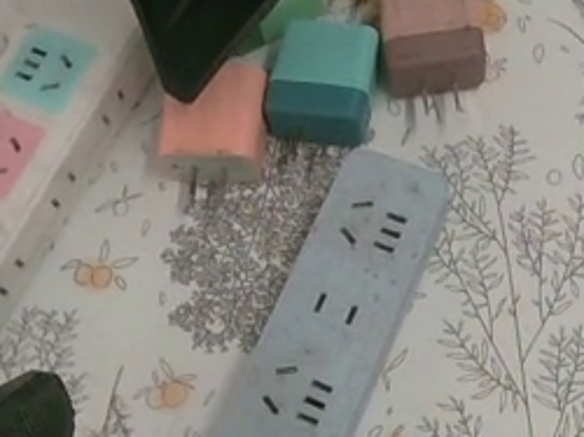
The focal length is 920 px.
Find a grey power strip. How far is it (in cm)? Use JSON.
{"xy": [293, 407], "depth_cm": 32.8}
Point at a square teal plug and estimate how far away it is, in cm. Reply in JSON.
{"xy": [325, 66], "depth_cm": 37.5}
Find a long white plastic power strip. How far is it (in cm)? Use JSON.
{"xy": [3, 139], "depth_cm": 37.7}
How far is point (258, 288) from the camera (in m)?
0.375
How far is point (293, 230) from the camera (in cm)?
38.2
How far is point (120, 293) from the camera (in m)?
0.382
